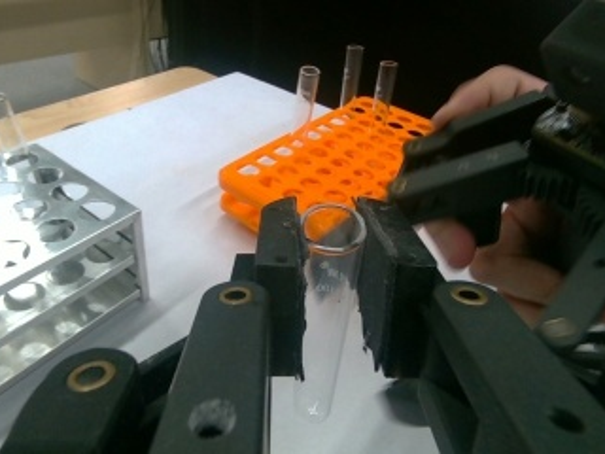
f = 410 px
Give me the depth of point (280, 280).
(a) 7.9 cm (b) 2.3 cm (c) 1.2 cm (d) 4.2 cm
(a)
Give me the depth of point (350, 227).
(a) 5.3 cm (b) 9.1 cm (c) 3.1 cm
(b)
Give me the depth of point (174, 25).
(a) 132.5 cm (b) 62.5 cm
(a)
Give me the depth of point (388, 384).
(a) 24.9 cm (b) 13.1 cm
(a)
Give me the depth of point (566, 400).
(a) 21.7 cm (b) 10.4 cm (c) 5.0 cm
(c)
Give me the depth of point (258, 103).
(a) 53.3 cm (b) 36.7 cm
(a)
